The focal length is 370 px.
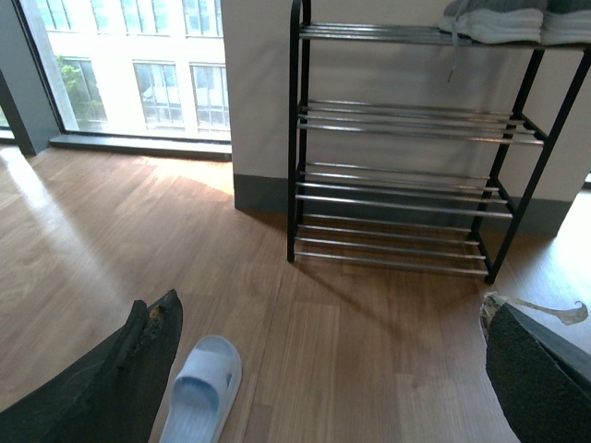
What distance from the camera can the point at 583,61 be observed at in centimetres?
53.2

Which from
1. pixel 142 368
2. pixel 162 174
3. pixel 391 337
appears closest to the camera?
pixel 142 368

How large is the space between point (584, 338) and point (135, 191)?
4.136ft

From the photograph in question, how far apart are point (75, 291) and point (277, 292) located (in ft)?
1.474

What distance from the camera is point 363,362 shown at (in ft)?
2.211

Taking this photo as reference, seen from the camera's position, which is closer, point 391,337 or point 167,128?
point 391,337

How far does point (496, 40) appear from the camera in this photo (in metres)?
0.536

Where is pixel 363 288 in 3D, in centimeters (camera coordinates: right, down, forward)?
(15.5, 13.9, 83.0)

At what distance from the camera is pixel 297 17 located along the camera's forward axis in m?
0.589

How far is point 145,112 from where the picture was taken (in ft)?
5.127

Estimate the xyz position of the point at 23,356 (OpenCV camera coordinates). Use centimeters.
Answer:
(-49.8, 23.9, 67.0)

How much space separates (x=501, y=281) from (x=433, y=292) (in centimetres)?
17.4

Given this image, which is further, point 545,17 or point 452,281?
point 452,281

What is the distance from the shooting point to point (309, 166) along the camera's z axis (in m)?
1.016

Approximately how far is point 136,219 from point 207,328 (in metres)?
0.508

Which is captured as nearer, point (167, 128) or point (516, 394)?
point (516, 394)

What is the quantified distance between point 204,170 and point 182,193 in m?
0.199

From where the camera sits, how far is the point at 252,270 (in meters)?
0.873

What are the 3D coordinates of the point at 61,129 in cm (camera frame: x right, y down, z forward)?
(-100.9, -42.0, 157.9)

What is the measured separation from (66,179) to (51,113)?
429 millimetres

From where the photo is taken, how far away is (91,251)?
0.934 m

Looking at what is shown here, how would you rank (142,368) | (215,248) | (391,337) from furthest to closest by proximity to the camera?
(215,248)
(391,337)
(142,368)

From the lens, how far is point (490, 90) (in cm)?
82.9
